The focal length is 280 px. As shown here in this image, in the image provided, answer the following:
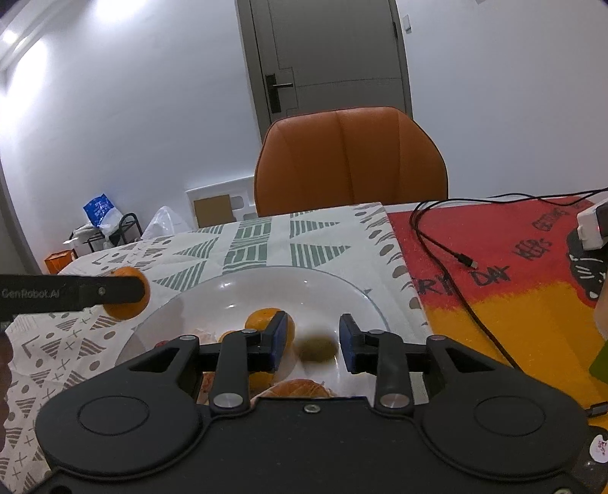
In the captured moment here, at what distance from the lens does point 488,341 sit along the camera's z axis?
0.628 ft

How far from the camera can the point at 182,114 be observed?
1432 mm

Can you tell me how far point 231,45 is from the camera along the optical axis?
1.252 meters

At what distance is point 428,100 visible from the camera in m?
1.210

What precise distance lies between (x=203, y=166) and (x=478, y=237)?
5.328 ft

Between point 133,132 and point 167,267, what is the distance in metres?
1.634

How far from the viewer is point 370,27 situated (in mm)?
1211

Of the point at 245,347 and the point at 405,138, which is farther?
the point at 405,138

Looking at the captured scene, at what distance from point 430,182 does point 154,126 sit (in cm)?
162.3

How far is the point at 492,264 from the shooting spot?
0.277m

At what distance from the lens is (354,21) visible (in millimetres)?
1193

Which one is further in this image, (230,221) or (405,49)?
(230,221)

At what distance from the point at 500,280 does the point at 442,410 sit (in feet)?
0.867

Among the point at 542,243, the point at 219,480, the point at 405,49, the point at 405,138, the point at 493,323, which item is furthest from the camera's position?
the point at 405,49

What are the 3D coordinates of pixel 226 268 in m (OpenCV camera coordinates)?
(-0.105, 0.022, 0.337)

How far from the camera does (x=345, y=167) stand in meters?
0.703

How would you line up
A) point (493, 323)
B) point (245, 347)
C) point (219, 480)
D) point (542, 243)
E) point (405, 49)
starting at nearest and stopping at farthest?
1. point (219, 480)
2. point (245, 347)
3. point (493, 323)
4. point (542, 243)
5. point (405, 49)

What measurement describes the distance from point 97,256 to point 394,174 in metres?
0.728

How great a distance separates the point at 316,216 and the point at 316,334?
264mm

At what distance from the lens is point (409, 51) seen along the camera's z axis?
121.9 cm

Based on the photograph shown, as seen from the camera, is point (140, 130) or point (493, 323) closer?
point (493, 323)

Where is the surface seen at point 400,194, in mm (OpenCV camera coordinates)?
(225, -144, 696)

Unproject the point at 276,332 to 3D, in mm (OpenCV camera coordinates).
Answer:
(-14, 32, 107)
